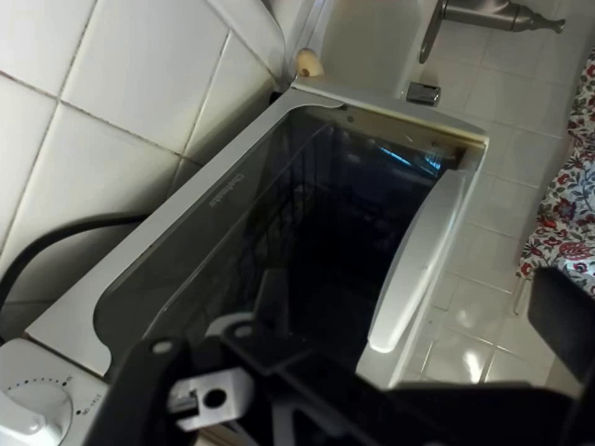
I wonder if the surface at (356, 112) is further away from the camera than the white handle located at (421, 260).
yes
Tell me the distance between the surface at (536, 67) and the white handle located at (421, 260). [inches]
34.3
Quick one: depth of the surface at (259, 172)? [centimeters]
38.2
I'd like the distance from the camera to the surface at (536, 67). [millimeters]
917
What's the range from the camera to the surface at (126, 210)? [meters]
0.307
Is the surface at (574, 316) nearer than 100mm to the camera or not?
no
